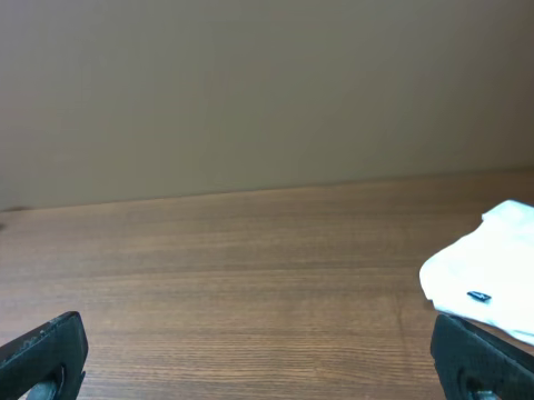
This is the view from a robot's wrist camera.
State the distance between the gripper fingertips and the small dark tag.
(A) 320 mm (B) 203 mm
A
